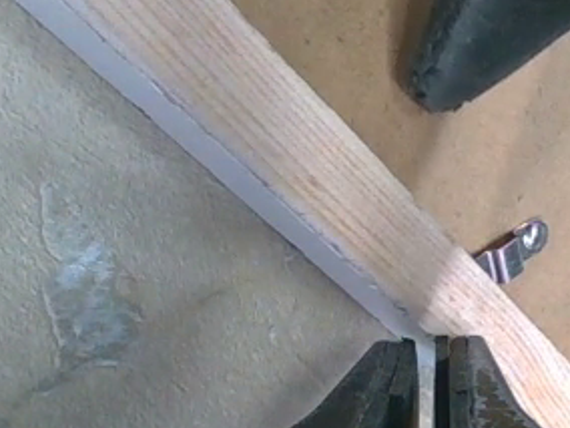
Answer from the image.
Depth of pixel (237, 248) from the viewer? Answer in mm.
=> 144
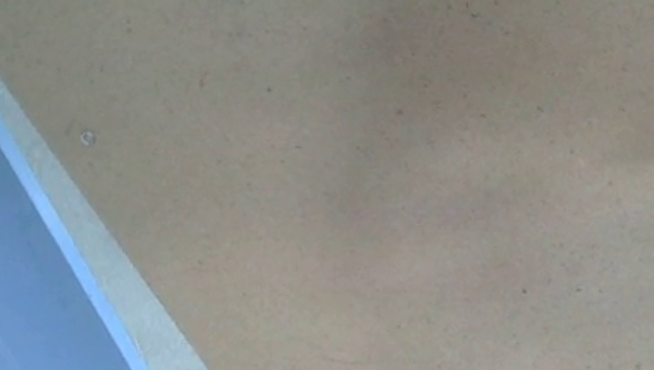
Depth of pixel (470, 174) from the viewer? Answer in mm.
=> 207
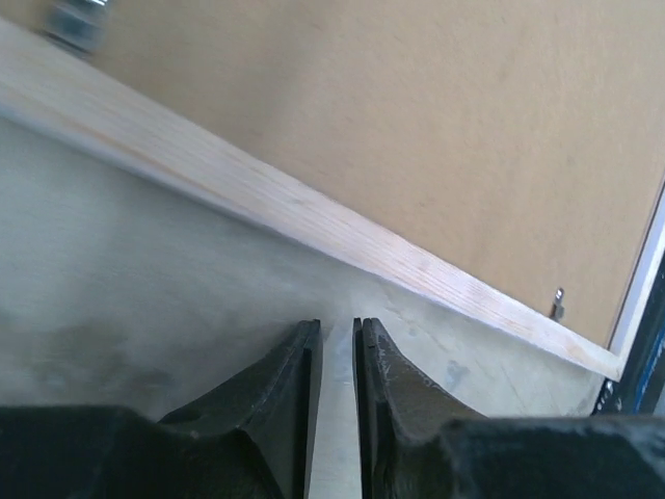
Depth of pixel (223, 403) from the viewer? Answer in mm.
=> 79
